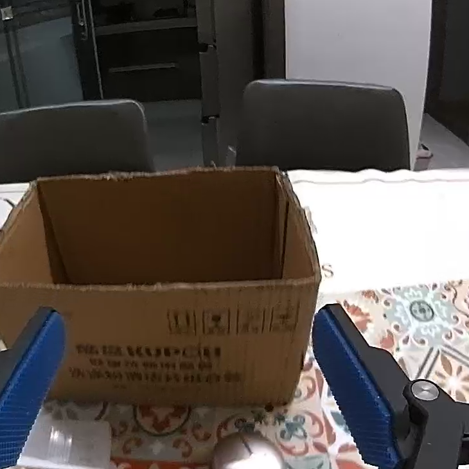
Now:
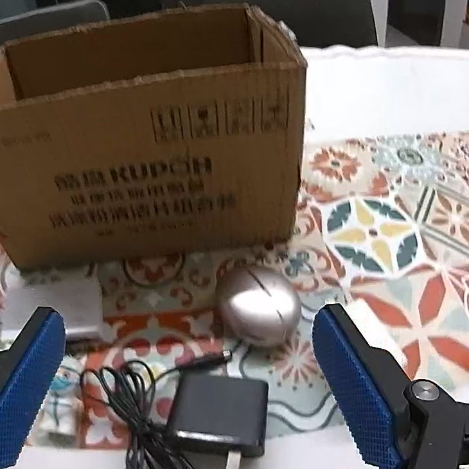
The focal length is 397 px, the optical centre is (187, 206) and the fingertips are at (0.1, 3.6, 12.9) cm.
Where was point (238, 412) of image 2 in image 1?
out of view
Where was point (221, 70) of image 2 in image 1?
[237, 285]
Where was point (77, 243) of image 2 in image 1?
[93, 388]
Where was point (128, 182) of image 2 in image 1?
[143, 357]
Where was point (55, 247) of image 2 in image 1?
[72, 388]
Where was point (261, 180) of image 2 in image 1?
[265, 366]
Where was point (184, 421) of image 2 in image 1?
out of view
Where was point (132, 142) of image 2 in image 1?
[148, 330]
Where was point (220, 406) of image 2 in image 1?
out of view
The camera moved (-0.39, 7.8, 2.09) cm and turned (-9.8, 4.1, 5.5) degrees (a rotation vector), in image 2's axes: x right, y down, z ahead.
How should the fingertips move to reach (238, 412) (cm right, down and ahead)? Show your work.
In image 1: out of view, so can't triangulate
Estimated depth ≈ 18.5 cm
Right of the camera ≈ 2.7 cm
Down from the camera ≈ 10.7 cm
Offset = (right, down, depth) - fingertips = (2.7, 10.7, 18.5) - (0.1, 3.6, 12.9) = (2.6, 7.1, 5.6) cm
If I closed now, would that point be between the fingertips? no
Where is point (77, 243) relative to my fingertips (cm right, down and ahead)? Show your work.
In image 1: (93, 388)
Lens distortion: too large to triangulate
Estimated depth ≈ 28.9 cm
Right of the camera ≈ -8.2 cm
Down from the camera ≈ 2.8 cm
Offset = (right, down, depth) - fingertips = (-8.2, 2.8, 28.9) - (0.1, 3.6, 12.9) = (-8.3, -0.8, 16.0) cm
If I closed now, would that point be between the fingertips? no
